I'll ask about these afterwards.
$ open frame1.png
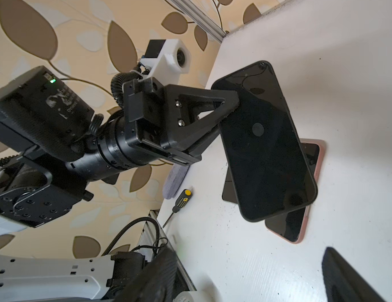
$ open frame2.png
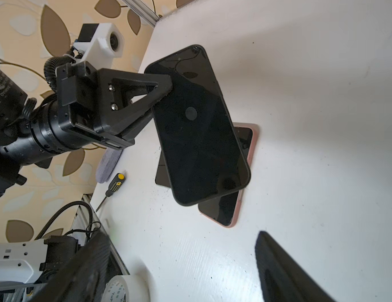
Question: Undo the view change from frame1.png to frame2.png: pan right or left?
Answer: left

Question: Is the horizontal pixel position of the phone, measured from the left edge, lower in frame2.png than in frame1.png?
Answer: yes

